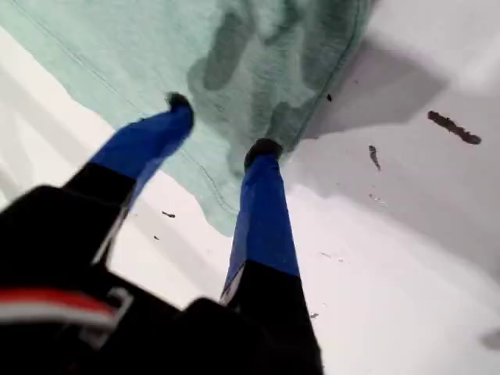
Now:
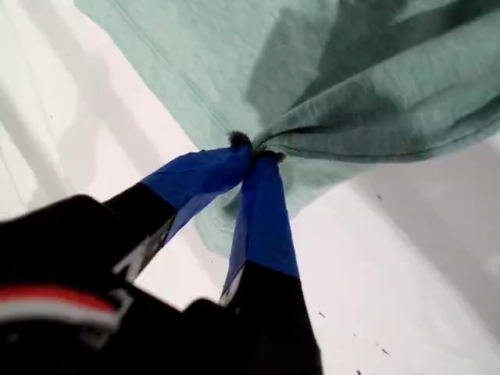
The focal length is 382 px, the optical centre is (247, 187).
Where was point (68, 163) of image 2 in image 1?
[28, 176]
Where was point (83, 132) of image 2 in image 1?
[24, 137]
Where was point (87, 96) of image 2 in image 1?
[11, 98]
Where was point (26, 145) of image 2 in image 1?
out of view
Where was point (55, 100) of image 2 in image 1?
out of view
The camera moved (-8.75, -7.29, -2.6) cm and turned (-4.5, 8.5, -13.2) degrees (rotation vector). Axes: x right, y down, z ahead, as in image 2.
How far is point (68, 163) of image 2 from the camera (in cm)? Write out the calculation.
In image 1: (28, 176)
Lens distortion: small
Corrected for the turn = (28, 176) rotated by (4.5, -8.5, 13.2) degrees = (-44, 81)
Shift in x = -44 - 68 = -112 px
Pixels from centre = -44 - 247 = -291 px
Depth = (focal length * move right - pixels from centre * move ahead) / shift = (382 * (-8.75) - (-291) * (-2.6)) / (-112) = (-3342.5 - 756.6) / (-112) = -4099.1 / (-112) = 36.6 cm
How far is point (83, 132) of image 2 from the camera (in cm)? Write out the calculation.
In image 1: (24, 137)
Lens distortion: small
Corrected for the turn = (24, 137) rotated by (4.5, -8.5, 13.2) degrees = (-41, 36)
Shift in x = -41 - 83 = -124 px
Pixels from centre = -41 - 247 = -288 px
Depth = (focal length * move right - pixels from centre * move ahead) / shift = (382 * (-8.75) - (-288) * (-2.6)) / (-124) = (-3342.5 - 748.8) / (-124) = -4091.3 / (-124) = 33.0 cm
